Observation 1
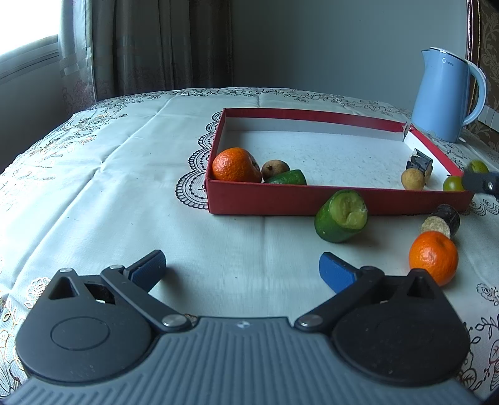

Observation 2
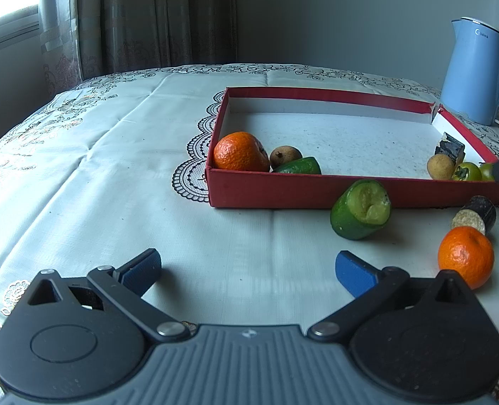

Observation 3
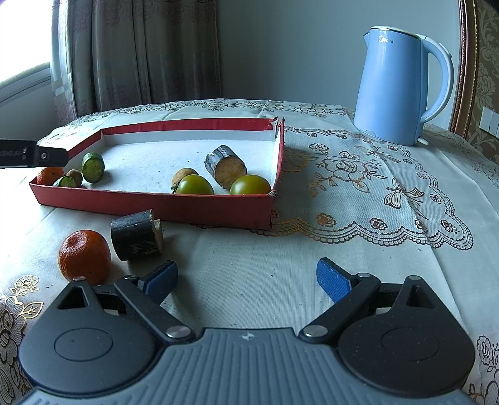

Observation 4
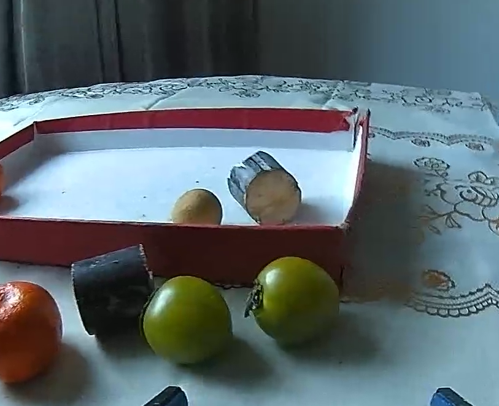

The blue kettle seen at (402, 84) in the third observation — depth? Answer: Looks like 0.311 metres.
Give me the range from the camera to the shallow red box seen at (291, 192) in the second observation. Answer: The camera is 0.177 metres from the shallow red box seen at (291, 192) in the second observation.
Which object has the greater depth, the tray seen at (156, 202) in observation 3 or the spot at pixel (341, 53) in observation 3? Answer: I think the spot at pixel (341, 53) in observation 3.
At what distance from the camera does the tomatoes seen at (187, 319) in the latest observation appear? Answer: Around 0.166 metres.
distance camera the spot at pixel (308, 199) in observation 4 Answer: 0.298 metres.
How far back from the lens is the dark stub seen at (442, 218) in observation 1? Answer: Estimated at 0.144 metres.
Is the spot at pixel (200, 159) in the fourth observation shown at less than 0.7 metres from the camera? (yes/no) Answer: yes
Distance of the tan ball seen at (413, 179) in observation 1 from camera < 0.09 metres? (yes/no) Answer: no
